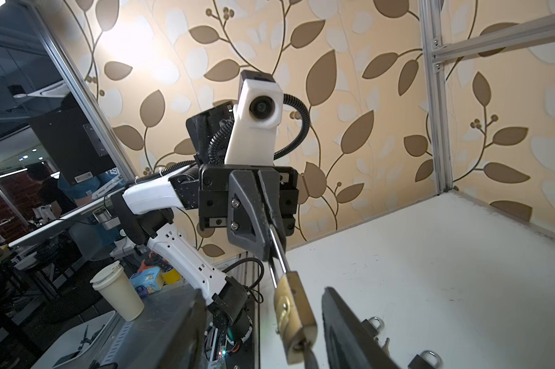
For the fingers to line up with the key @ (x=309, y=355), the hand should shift 0.015 m to the right.
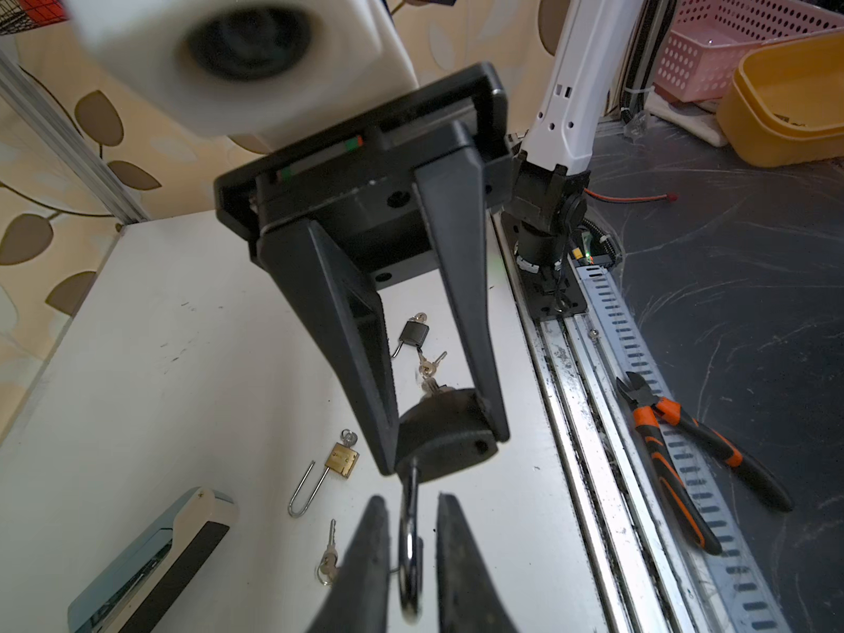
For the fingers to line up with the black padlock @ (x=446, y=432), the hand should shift 0.010 m to the right.
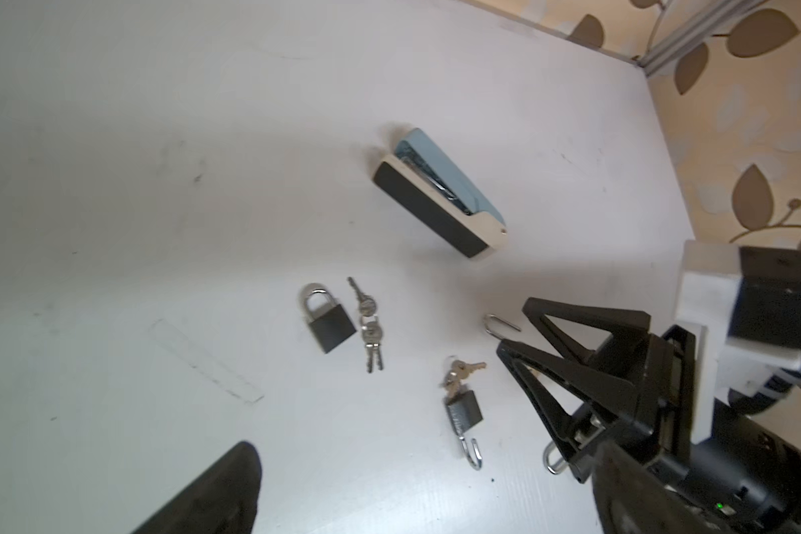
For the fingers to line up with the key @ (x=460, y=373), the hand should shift 0.037 m to the right.
